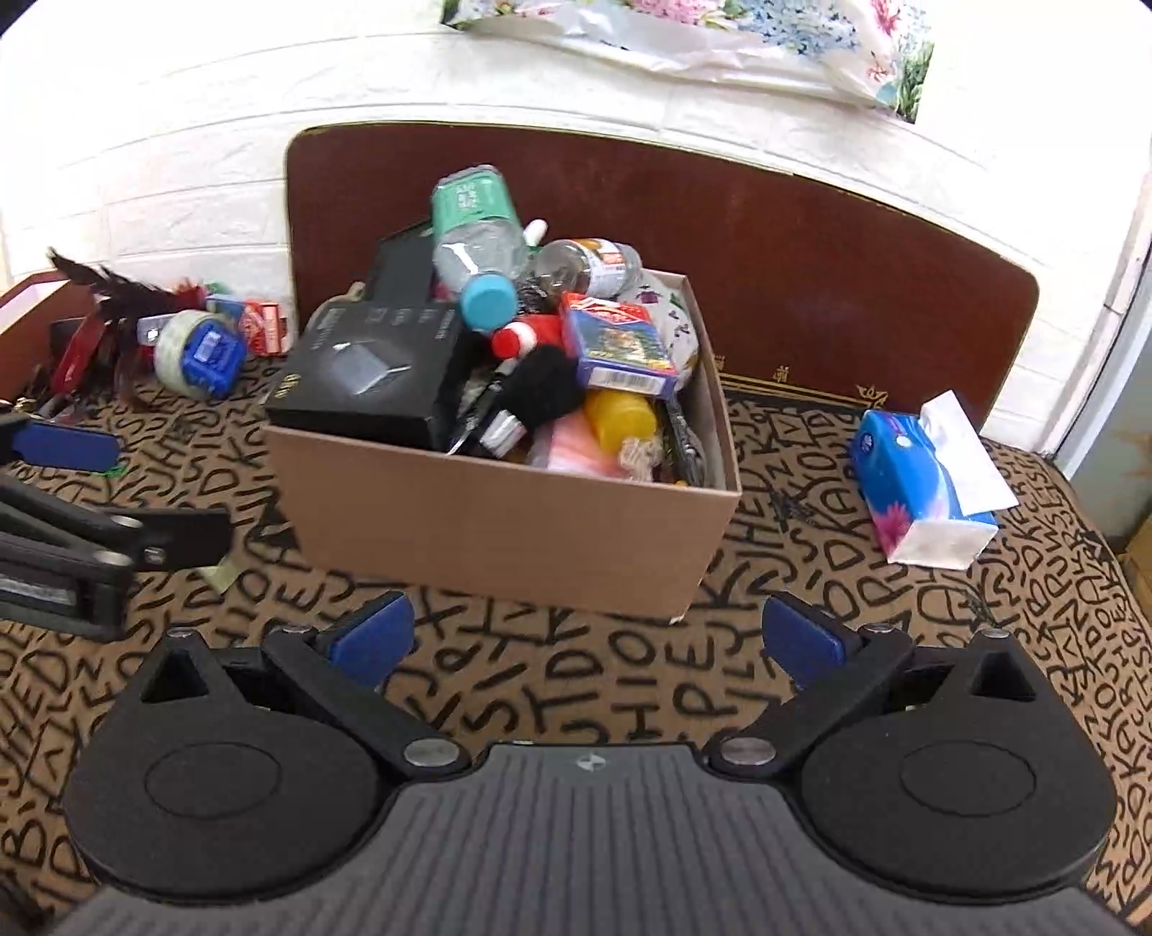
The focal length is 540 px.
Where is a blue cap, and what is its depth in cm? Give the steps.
Location: (489, 304)
Endpoints: (461, 315), (514, 288)
Apparent size = √((514 − 461)² + (315 − 288)²) = 59 px
Real size ≈ 3.2 cm
Distance = focal length × real size ÷ apparent size = 540 × 3.2 ÷ 59 = 29.3 cm
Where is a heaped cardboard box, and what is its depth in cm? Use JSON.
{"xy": [369, 508], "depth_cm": 27.5}
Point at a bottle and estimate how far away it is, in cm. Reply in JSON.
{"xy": [482, 251], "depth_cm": 28.7}
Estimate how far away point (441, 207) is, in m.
0.319
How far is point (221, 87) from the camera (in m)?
0.347
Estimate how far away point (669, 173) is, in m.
0.419
